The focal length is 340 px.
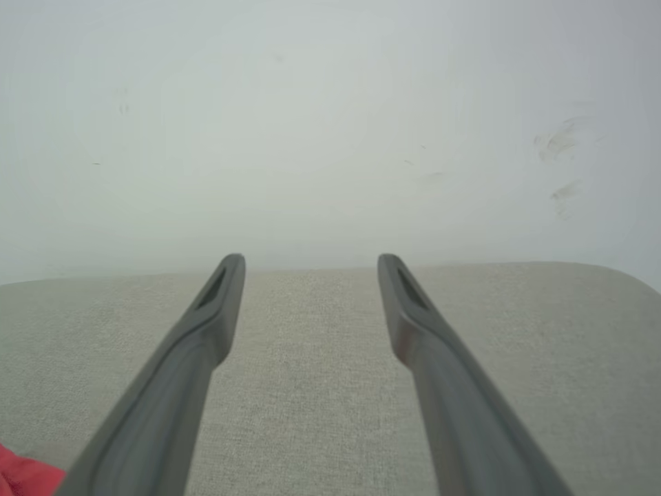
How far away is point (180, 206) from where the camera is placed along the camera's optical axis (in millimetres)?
665

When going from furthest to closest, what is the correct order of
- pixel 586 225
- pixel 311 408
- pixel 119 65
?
pixel 586 225 → pixel 119 65 → pixel 311 408

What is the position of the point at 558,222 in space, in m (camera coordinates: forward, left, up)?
(0.607, -0.399, 0.045)

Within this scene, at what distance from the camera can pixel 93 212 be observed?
0.696m

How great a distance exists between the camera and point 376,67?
1.705ft

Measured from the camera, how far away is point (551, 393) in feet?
0.919

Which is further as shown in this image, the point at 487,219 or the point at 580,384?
the point at 487,219

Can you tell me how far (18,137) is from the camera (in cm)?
63.1

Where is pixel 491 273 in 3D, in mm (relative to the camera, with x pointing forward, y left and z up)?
(442, -204, -33)

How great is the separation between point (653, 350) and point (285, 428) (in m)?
0.336

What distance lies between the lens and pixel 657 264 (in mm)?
626

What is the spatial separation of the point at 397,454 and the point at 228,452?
5.04 inches

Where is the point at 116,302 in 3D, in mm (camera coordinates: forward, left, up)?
(465, 310, -79)

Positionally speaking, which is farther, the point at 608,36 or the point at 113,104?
the point at 113,104

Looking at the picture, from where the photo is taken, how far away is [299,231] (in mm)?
666

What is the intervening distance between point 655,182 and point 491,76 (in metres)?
0.329

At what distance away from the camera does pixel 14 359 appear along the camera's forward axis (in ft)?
1.214

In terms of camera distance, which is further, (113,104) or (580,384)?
(113,104)

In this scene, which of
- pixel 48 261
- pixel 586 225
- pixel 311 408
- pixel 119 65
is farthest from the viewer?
pixel 48 261

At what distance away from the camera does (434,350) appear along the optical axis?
0.245 feet

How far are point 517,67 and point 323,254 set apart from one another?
17.41 inches

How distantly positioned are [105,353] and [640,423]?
0.499 m

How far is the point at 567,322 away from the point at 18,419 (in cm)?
54.9
